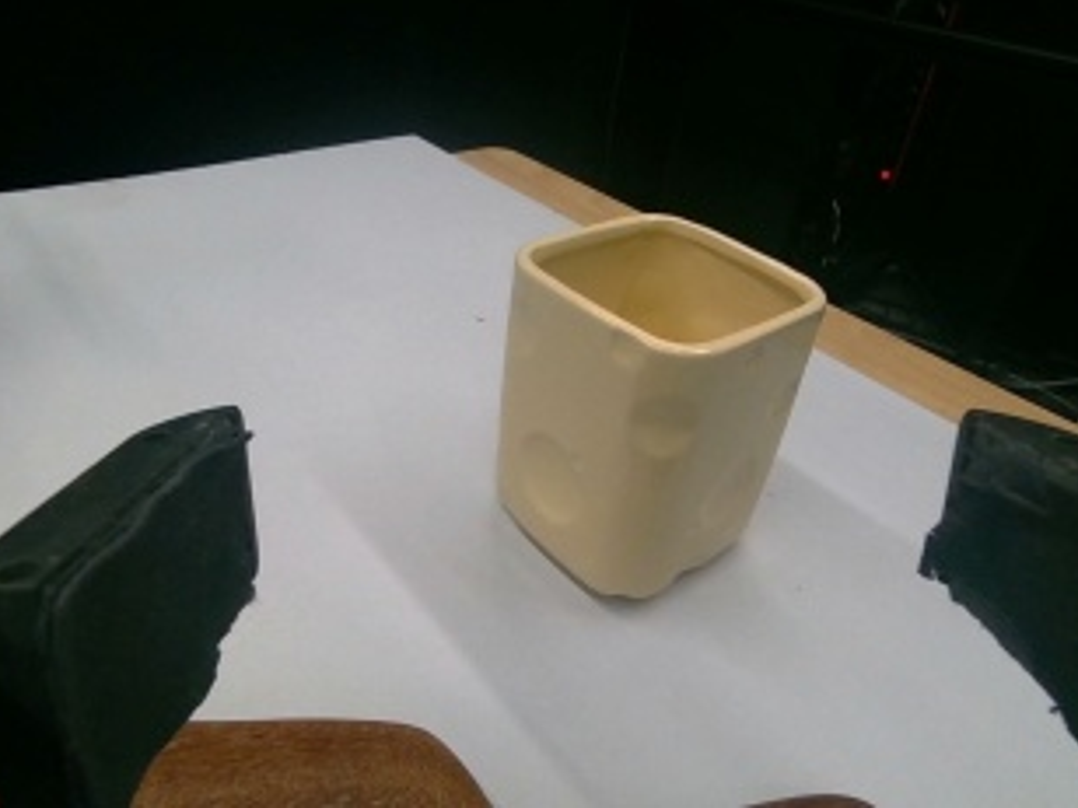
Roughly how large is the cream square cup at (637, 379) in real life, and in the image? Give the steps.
Actual size ≈ 13.4 cm
Endpoints: (572, 576), (689, 224)
Size in the image = √((689 - 572)² + (576 - 224)²) = 371 px
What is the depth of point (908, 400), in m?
0.399
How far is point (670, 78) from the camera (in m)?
1.373
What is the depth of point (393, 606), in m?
0.262
